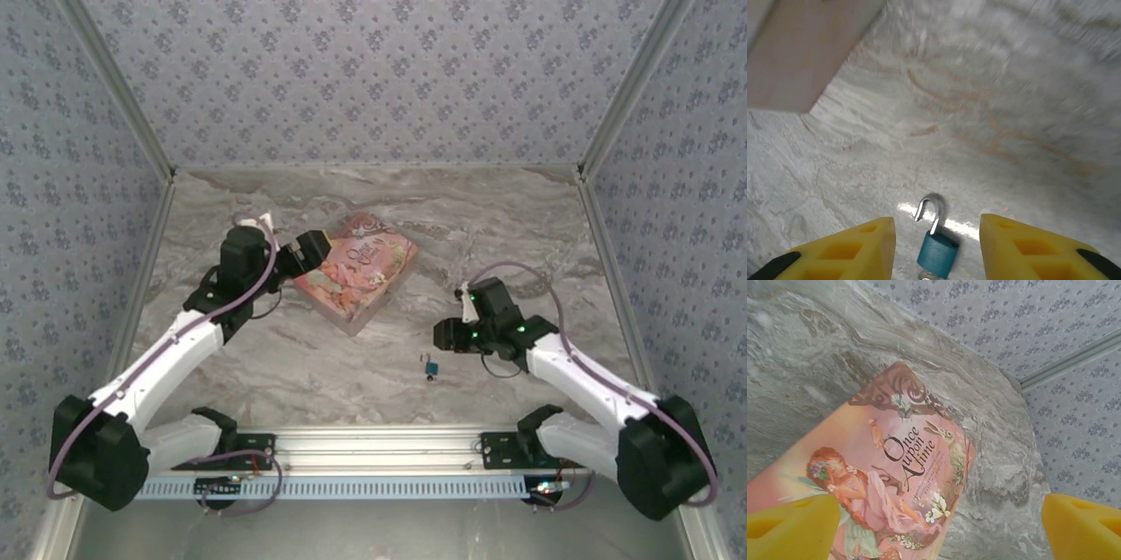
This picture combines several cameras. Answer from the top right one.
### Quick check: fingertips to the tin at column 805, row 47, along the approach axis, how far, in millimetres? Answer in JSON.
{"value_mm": 114}

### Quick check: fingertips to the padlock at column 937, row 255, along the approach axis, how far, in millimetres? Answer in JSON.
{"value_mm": 36}

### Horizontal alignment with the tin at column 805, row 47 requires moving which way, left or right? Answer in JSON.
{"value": "left"}

